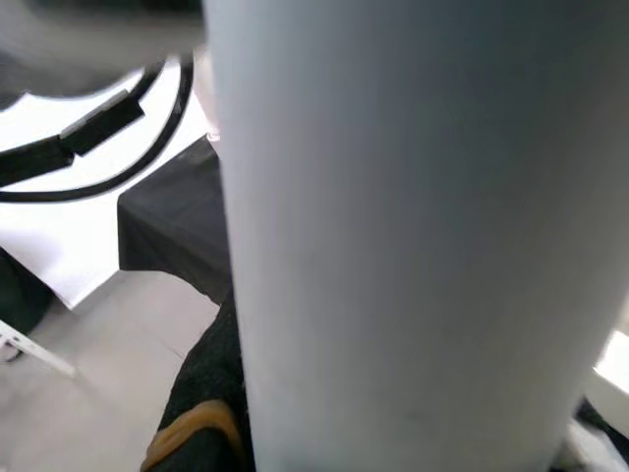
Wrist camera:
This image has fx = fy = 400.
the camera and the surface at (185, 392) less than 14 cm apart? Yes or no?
Yes
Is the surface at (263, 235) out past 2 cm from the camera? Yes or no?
Yes
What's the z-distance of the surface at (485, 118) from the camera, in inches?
Approximately 1.5 in.
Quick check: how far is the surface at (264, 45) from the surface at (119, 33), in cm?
8.7 cm or so.
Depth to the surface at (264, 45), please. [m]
Depth: 0.043 m.
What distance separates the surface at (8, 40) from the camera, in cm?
Approximately 11.4 cm.
